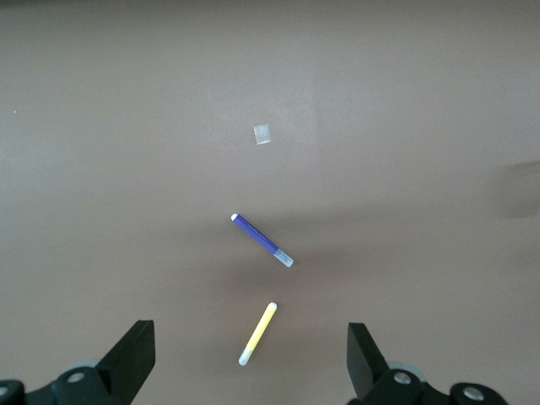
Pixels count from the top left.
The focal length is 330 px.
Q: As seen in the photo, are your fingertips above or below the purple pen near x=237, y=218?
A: below
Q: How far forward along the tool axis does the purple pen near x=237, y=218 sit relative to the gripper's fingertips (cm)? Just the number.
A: 40
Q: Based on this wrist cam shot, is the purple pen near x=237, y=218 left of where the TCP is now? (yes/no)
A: yes
